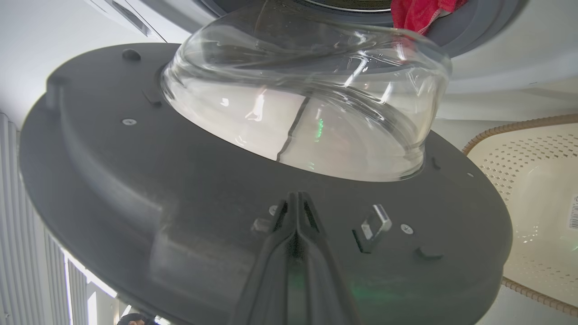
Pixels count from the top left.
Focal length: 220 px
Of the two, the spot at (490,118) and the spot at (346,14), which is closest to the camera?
The spot at (346,14)
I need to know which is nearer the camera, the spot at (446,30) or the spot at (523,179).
The spot at (446,30)
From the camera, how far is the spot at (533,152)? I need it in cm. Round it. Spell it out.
Forty-six centimetres
